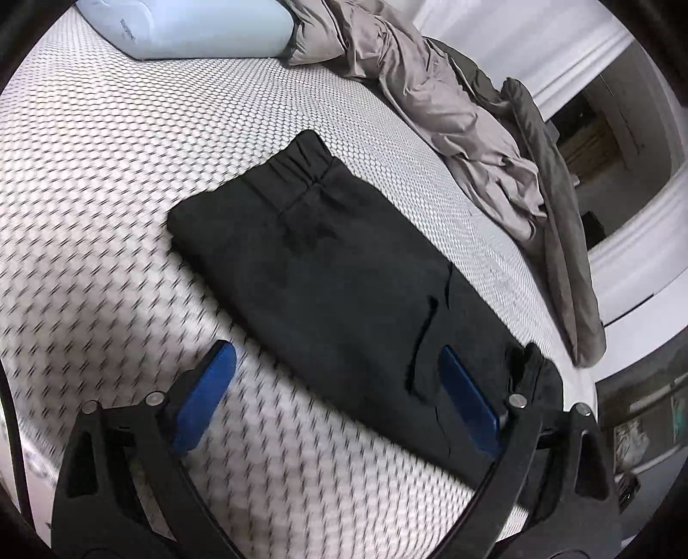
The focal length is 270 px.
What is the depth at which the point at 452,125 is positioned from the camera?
586 millimetres

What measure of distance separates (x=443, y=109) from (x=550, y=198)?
0.434m

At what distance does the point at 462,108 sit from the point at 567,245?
0.516m

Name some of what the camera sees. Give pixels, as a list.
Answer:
- elastic waistband [301, 168]
- white honeycomb-patterned mattress [108, 172]

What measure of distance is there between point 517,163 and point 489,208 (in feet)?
0.594

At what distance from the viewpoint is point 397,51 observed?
516 millimetres

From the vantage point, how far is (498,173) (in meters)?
0.600

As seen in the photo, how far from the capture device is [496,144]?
593mm

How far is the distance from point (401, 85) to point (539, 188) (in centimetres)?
53.0

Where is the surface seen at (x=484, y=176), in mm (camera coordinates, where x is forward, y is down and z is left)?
(610, -274, -395)

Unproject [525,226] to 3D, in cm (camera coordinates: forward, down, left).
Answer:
(65.1, -15.2, -56.3)

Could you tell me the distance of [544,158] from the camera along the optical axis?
24.73 inches

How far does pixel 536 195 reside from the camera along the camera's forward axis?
1.999 ft

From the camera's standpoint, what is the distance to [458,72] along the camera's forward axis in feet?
2.365

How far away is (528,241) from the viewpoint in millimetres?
686
